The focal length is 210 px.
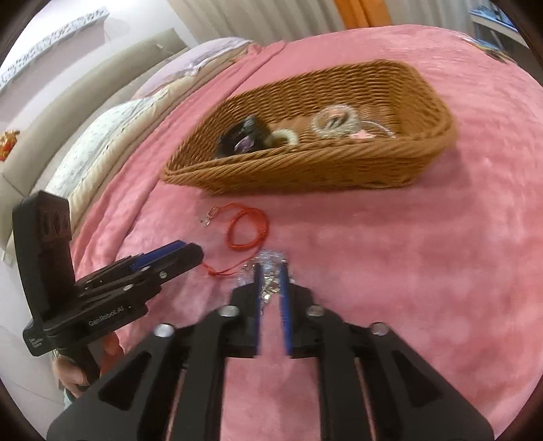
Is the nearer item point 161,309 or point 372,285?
point 372,285

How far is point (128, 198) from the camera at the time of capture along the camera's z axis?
1.215 ft

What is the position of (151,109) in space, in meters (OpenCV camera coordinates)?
(-0.389, -0.364, 0.531)

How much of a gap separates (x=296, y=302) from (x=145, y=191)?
367 mm

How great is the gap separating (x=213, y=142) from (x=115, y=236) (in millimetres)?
236

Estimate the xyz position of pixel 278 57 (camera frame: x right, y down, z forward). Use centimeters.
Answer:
(3.0, -67.7, 67.8)

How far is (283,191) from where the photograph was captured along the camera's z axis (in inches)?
7.82

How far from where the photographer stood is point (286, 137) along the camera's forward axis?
0.687 ft

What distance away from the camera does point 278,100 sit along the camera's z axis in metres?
0.263

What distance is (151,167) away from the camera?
1.347 feet

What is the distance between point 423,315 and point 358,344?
63mm

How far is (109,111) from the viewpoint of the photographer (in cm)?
50.4

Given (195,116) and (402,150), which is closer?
(402,150)

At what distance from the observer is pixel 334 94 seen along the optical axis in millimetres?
224

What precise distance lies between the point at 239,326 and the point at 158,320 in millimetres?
148

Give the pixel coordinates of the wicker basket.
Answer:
(305,169)

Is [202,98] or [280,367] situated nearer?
[280,367]

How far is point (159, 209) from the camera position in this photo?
295 millimetres
